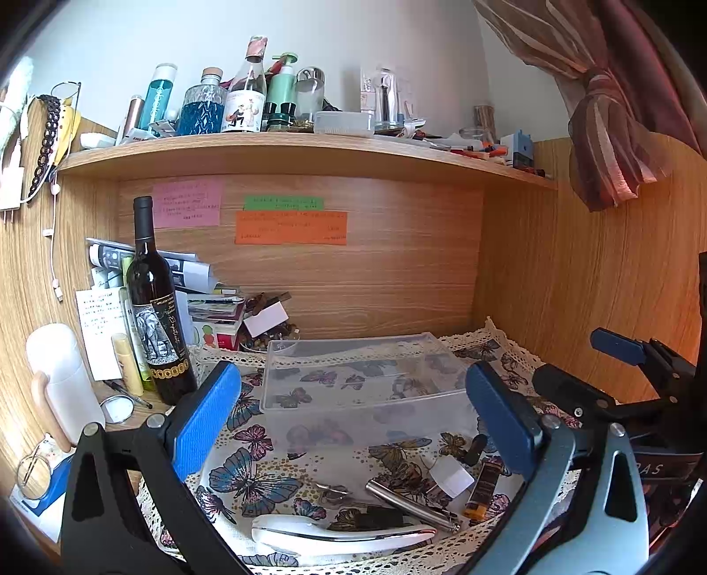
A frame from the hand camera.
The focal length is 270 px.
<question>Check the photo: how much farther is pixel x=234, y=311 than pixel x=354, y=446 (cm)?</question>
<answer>about 12.3cm</answer>
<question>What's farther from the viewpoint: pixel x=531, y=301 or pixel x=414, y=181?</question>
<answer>pixel x=414, y=181</answer>
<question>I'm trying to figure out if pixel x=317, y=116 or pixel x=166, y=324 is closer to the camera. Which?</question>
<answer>pixel x=317, y=116</answer>
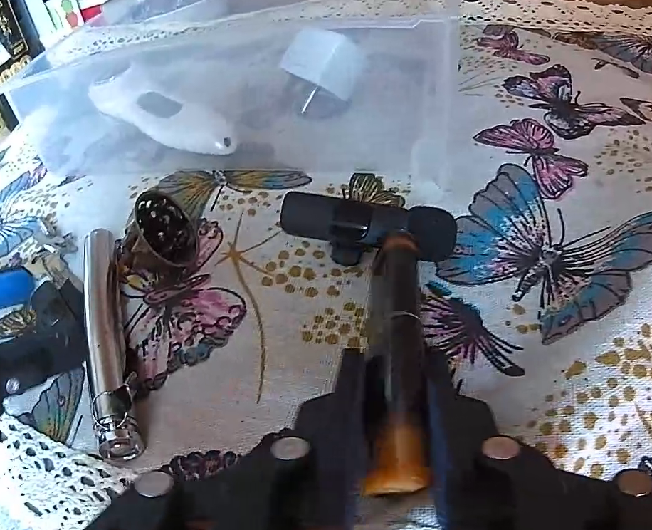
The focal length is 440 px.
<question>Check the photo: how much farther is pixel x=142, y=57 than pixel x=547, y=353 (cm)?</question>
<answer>about 5.1cm</answer>
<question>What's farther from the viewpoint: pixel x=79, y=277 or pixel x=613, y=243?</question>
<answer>pixel x=79, y=277</answer>
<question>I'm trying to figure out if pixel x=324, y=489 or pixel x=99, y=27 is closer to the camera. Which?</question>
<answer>pixel x=324, y=489</answer>
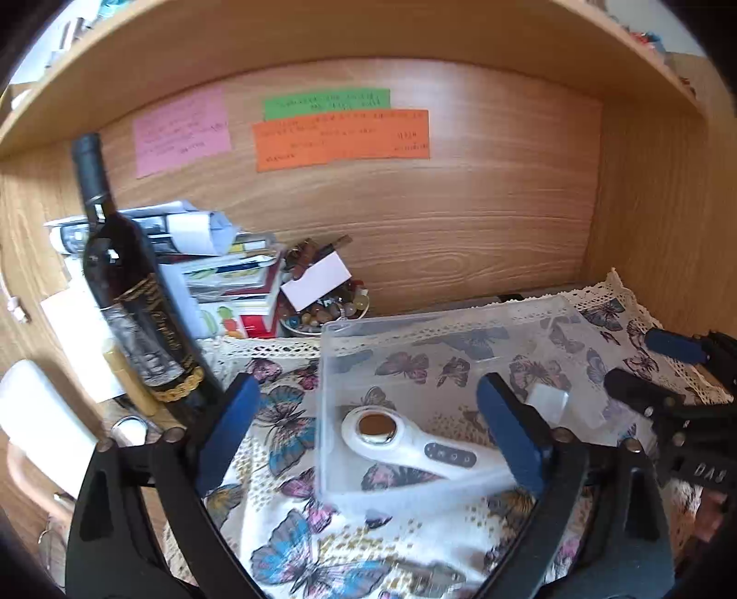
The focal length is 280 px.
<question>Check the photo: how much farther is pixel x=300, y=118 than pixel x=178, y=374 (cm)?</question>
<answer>about 6.7cm</answer>
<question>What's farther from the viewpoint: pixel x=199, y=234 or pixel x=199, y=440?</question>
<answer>pixel x=199, y=234</answer>
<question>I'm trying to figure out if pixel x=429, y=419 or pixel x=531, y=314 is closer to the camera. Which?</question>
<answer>pixel x=429, y=419</answer>
